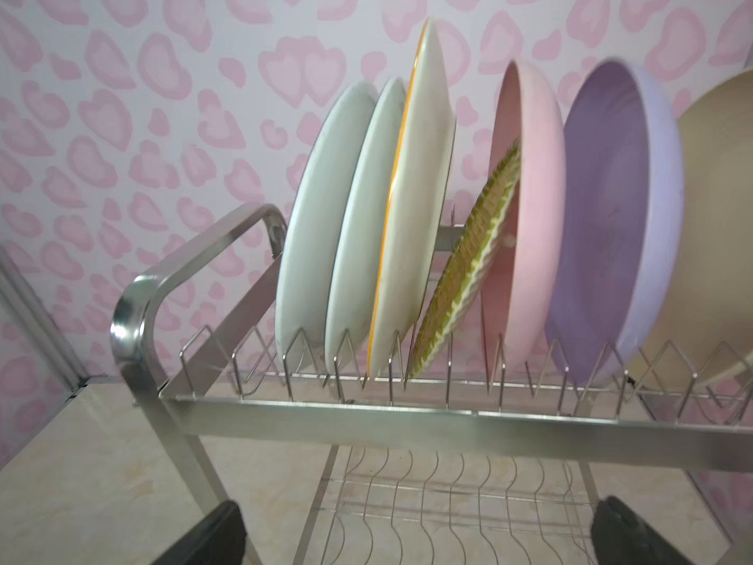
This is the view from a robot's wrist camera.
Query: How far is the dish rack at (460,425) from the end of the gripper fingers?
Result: 10.0cm from the fingertips.
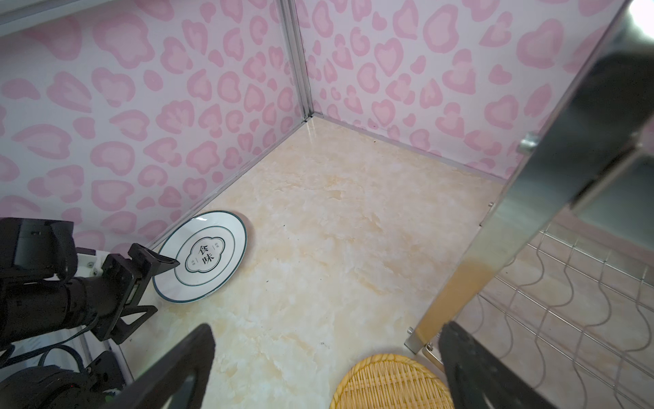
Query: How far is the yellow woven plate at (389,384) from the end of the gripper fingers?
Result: 30.3cm from the fingertips.
